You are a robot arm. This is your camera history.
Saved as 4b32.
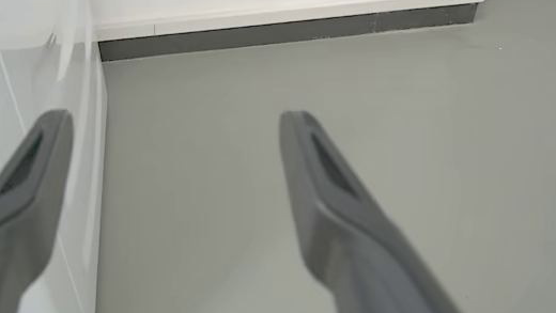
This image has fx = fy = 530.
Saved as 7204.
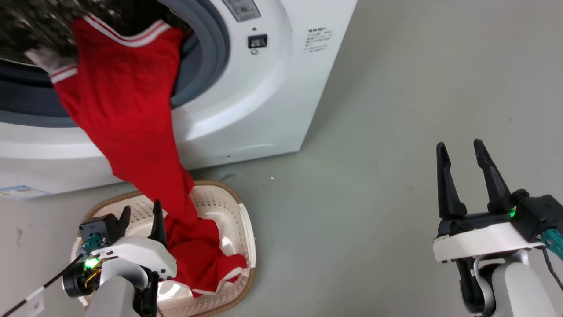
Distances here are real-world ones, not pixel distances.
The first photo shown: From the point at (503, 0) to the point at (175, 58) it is 0.65 meters.
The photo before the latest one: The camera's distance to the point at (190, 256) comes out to 0.65 meters.
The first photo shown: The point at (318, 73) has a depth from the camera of 0.92 meters.
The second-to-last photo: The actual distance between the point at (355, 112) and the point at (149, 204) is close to 0.35 meters.
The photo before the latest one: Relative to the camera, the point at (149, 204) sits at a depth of 0.70 meters.
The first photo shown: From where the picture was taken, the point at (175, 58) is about 0.94 meters away.
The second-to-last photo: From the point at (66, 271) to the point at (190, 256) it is 0.22 meters.
